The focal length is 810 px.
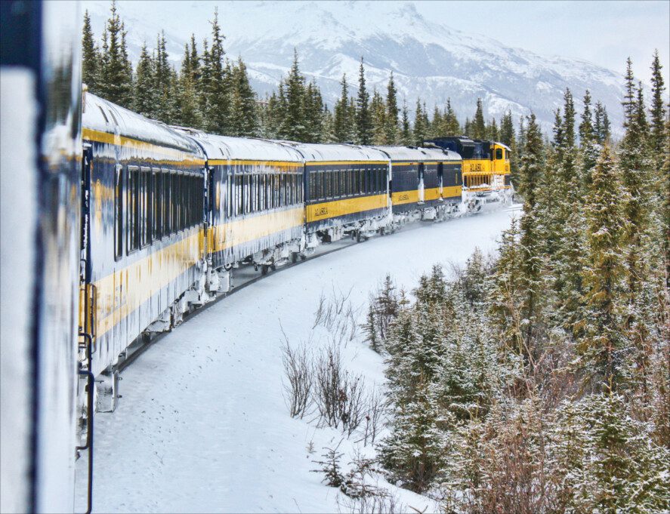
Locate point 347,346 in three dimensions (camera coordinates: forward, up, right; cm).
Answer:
(2083, -232, 33)

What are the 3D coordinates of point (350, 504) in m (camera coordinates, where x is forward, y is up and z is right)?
(8.37, -2.57, 0.16)

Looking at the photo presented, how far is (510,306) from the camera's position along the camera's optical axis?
909 cm

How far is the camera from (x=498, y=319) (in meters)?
26.5

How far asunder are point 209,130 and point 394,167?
1164 inches

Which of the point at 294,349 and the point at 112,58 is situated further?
the point at 112,58

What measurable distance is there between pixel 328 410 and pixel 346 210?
63.6 ft

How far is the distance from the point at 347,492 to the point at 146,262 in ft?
12.8

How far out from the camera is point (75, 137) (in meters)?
1.47

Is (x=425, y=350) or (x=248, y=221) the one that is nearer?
(x=425, y=350)

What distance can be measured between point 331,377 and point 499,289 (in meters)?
12.8

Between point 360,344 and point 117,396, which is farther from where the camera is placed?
point 360,344

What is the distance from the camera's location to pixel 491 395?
11.3 m

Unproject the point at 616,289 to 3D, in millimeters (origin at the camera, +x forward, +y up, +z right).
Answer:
(25484, -1025, 8895)

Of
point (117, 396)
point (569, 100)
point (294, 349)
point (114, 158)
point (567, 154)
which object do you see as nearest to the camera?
point (114, 158)

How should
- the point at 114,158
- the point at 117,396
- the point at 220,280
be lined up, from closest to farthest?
the point at 114,158, the point at 117,396, the point at 220,280

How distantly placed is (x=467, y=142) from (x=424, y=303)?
32625 millimetres

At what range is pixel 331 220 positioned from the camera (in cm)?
2984

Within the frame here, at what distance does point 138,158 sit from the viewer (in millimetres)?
9547

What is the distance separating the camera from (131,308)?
9.45 metres

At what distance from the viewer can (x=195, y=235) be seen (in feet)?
51.3

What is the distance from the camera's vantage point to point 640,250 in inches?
1315

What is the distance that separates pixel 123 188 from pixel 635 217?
108 ft
